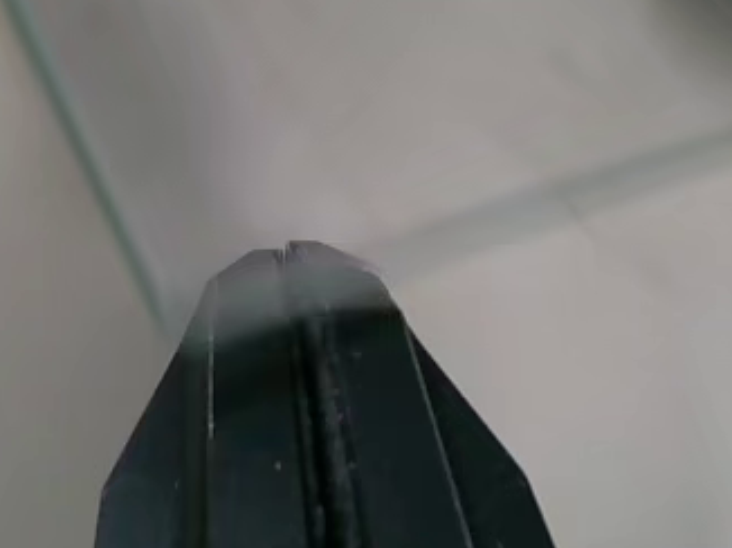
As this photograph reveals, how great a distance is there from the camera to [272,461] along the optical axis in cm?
6.3

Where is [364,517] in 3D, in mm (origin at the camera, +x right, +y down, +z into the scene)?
(0, 16, 61)

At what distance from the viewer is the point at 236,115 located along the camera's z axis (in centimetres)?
12.1

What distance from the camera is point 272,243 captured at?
10.9 centimetres

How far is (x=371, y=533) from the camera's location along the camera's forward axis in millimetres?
60

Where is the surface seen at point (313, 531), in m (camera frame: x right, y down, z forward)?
(-0.004, 0.017, 0.060)

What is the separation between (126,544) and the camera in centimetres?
6.0

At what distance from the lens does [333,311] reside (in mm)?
78

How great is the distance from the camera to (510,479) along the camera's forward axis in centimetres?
6.7

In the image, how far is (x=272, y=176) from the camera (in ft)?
0.383

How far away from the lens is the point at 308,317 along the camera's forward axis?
76mm
